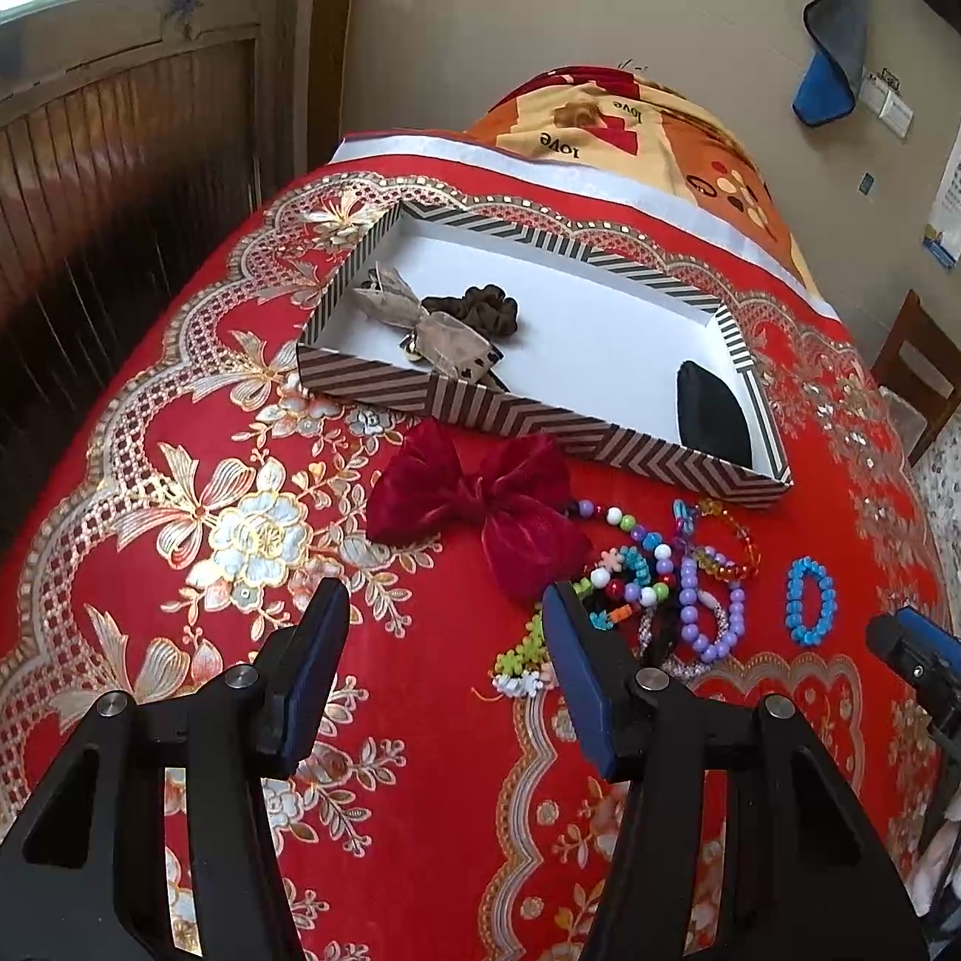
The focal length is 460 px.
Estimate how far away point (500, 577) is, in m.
0.211
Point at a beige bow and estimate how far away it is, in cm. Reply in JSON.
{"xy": [459, 352], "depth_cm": 25.0}
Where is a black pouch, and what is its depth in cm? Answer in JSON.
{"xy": [714, 425], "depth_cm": 26.9}
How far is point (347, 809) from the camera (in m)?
0.153
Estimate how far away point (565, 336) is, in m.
0.331
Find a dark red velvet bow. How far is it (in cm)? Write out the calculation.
Location: (517, 495)
Edge pixels: (392, 460), (588, 540)
Apparent size = sqrt((588 - 392)^2 + (540 - 460)^2) = 212 px
True size: about 10.4 cm
Depth = focal length * true size / apparent size = 460 * 10.4 / 212 = 22.6 cm
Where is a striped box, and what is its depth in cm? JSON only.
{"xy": [328, 372], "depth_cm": 24.7}
